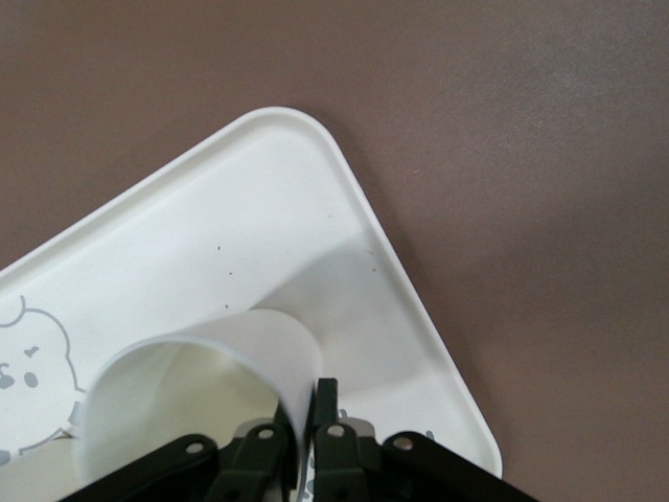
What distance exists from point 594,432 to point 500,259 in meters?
0.095

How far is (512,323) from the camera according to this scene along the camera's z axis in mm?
193

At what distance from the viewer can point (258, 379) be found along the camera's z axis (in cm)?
20.9

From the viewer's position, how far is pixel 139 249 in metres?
0.216

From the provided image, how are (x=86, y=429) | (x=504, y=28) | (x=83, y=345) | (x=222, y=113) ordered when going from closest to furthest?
1. (x=86, y=429)
2. (x=504, y=28)
3. (x=222, y=113)
4. (x=83, y=345)

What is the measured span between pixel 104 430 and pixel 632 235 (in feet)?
0.759

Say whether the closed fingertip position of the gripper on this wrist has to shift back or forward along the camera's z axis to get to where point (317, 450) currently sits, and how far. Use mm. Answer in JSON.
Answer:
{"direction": "back", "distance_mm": 55}

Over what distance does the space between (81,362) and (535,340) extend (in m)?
0.246

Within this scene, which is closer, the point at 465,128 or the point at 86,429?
the point at 86,429

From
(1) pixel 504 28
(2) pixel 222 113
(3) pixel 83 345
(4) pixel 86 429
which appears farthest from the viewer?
(3) pixel 83 345

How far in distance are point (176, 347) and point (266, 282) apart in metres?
0.053

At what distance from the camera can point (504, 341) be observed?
0.637ft

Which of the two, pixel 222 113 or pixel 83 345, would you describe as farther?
pixel 83 345

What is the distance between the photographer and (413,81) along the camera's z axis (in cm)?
18.6

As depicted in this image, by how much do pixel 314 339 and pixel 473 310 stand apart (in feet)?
0.260

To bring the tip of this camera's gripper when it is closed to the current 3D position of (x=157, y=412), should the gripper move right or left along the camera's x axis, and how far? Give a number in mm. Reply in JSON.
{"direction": "left", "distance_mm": 64}

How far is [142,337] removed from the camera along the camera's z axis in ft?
0.727

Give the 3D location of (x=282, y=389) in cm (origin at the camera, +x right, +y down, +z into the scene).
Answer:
(-1.7, 4.3, 12.8)

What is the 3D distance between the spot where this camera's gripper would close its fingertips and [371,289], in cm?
6.1

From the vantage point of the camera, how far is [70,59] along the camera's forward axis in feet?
0.689

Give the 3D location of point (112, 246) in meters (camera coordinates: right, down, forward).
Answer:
(-0.122, -0.003, 0.218)

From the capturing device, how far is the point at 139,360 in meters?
0.156

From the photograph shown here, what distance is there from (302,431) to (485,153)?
14.2 cm

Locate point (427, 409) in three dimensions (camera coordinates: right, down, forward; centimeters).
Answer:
(4.5, 7.8, 20.2)

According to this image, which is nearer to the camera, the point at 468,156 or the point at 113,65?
the point at 468,156

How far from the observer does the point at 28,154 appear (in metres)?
0.220

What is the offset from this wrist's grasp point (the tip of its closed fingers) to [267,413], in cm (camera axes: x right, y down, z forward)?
(-2.5, 2.2, 4.1)
